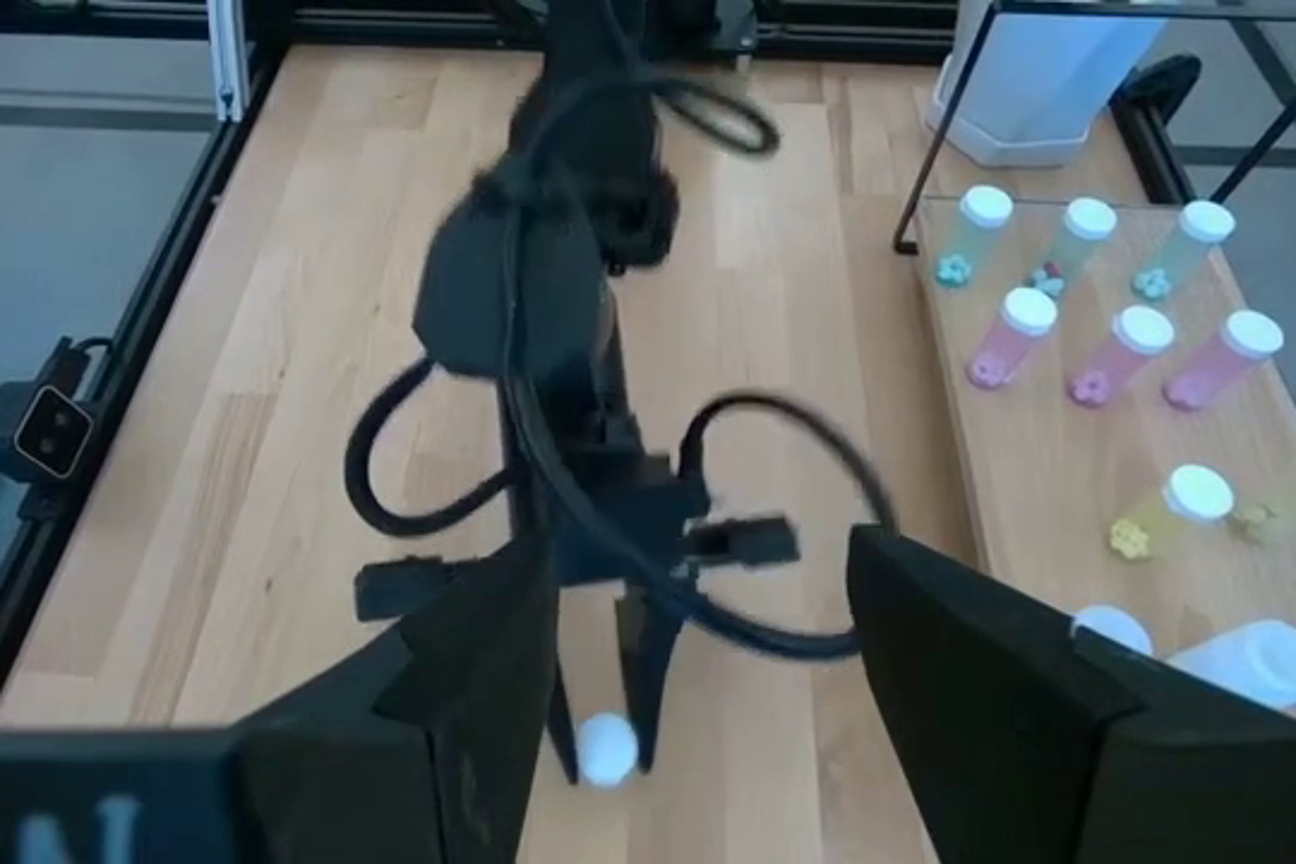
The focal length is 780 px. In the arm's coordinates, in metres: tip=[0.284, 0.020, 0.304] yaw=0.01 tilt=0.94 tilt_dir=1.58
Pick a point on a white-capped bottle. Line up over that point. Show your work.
White-capped bottle: at (610, 754)
Going straight down, the gripper lands at: (652, 820)
Gap right in the image: about -0.020 m
Gap up in the image: about 0.018 m
Image right, in the arm's axes = (cos(yaw), sin(yaw)) = (cos(0.01), sin(0.01)) = (1.000, 0.010)
Image up, in the arm's axes = (-sin(yaw), cos(yaw)) = (-0.010, 1.000)
Move = gap right * image right + gap up * image up = -0.020 * (1.000, 0.010) + 0.018 * (-0.010, 1.000) = (-0.020, 0.018) m
New position = tip + move = (0.284, 0.020) + (-0.020, 0.018) = (0.264, 0.038) m
Distance to move = sqrt((-0.020)^2 + 0.018^2) = 0.027 m
Lined up before moving (within 0.02 m)? 0.027 >= 0.02, so no
